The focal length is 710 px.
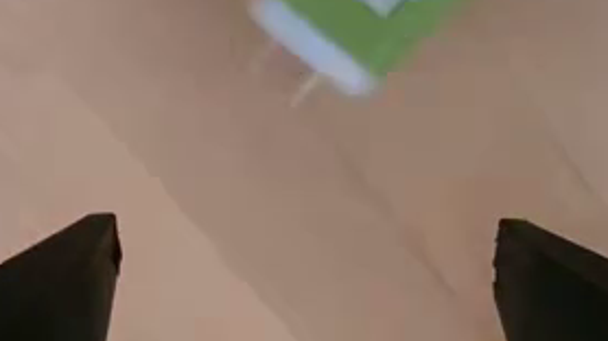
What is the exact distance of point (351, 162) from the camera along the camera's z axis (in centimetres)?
19.0

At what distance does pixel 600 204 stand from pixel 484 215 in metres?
0.03

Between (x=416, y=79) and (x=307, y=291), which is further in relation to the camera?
(x=307, y=291)

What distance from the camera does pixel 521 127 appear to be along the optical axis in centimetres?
18.1

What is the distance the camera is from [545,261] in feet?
0.31

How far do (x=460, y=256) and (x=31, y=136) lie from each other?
12.4 cm

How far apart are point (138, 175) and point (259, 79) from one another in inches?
1.81

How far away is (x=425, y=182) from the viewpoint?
0.19m

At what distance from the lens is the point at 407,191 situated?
19.2 cm

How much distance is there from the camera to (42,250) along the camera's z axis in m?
0.09

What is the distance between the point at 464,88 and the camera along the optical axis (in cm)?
17.8

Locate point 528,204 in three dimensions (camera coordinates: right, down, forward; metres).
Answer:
(0.057, 0.008, 0.190)

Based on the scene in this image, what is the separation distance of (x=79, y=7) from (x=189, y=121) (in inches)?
1.63

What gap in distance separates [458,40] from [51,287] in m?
0.12

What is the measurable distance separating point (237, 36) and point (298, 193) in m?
0.05

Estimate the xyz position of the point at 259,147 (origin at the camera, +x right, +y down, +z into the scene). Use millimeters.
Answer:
(-12, -6, 190)

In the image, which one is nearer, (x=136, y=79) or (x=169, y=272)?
(x=136, y=79)

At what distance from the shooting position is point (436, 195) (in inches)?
7.55

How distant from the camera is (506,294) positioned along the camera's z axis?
0.349ft

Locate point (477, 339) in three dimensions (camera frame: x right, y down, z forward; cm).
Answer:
(4.9, 4.8, 21.0)

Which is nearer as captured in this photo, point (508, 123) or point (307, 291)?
point (508, 123)
